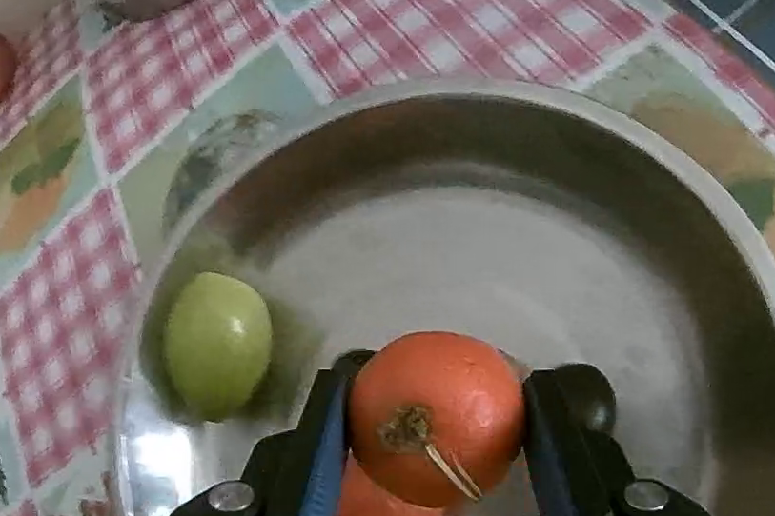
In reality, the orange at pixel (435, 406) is 3.4 centimeters wide.
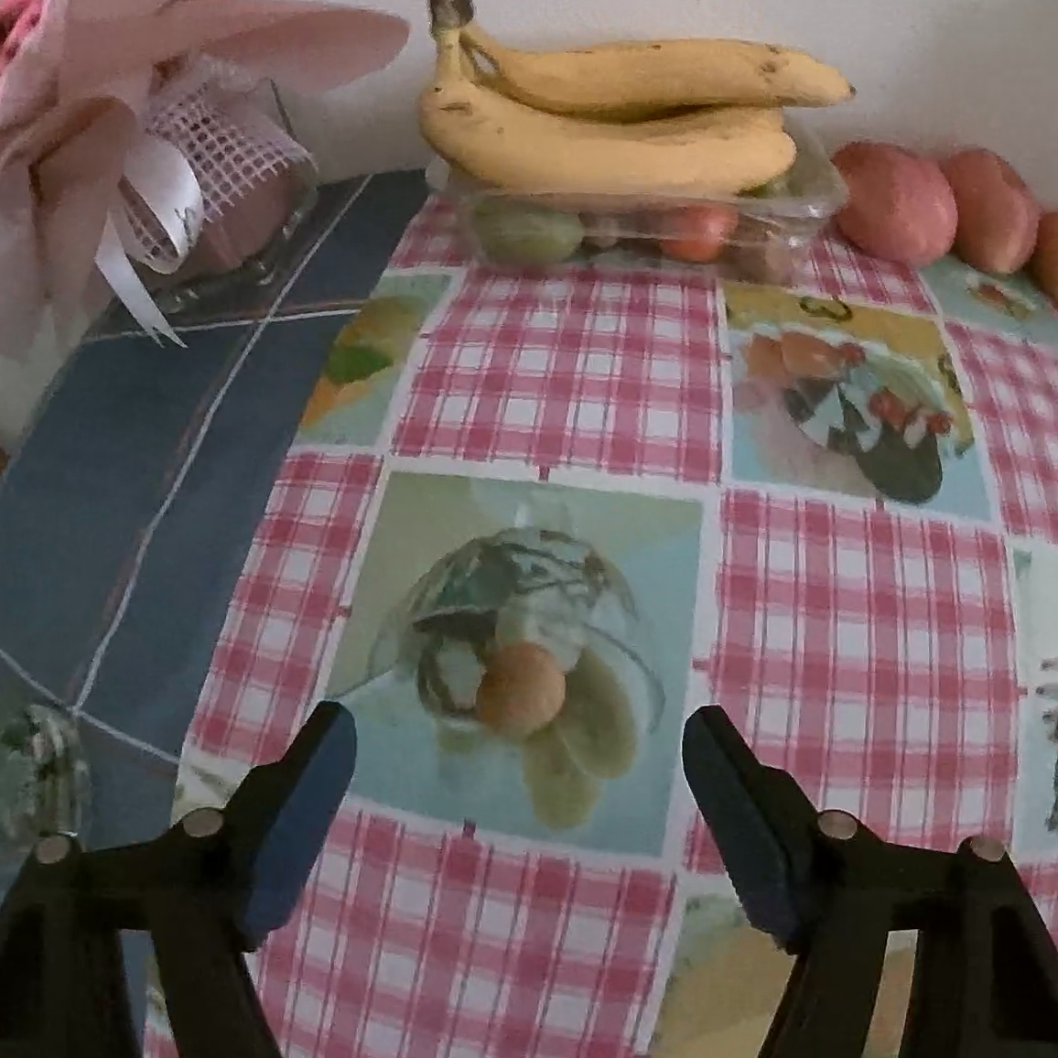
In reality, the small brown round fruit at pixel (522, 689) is 2.3 centimeters wide.
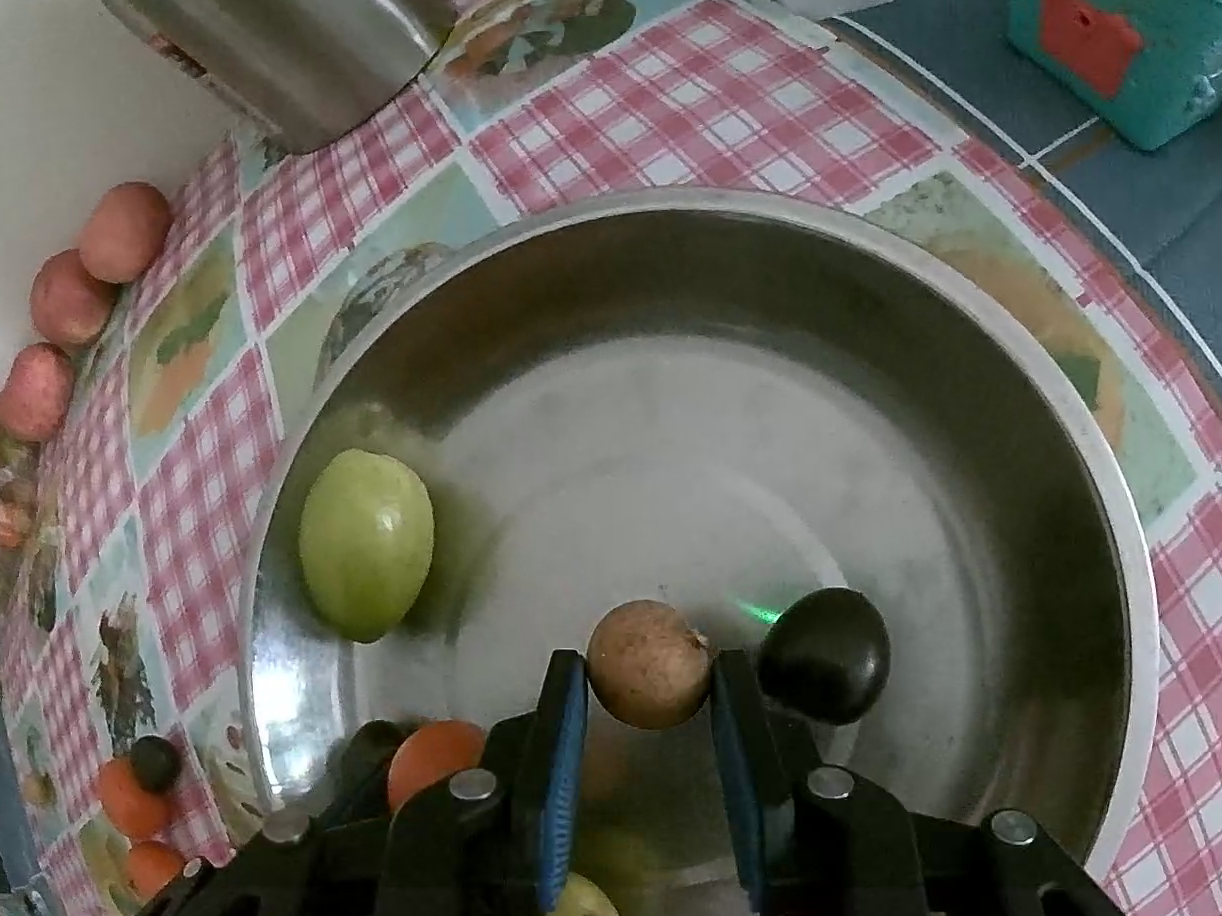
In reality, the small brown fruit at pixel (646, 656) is 2.6 centimeters wide.
